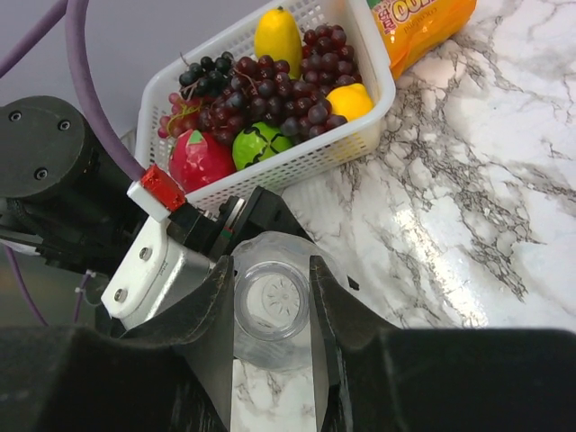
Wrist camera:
farther item, the marble table seen at (468, 180) vs the longer yellow fruit seen at (277, 36)	The longer yellow fruit.
farther from viewpoint the red fruit seen at (200, 160) vs point (267, 415)	The red fruit seen at (200, 160).
the yellow lemon seen at (349, 101) depth value	15 inches.
the white lattice basket seen at (315, 153) z-depth	15 inches.
point (53, 300) depth estimate	25 inches.
point (188, 292) z distance from camera	6 inches.
farther of point (467, 62) and point (311, 269)	Point (467, 62).
depth to point (335, 132)	14 inches.
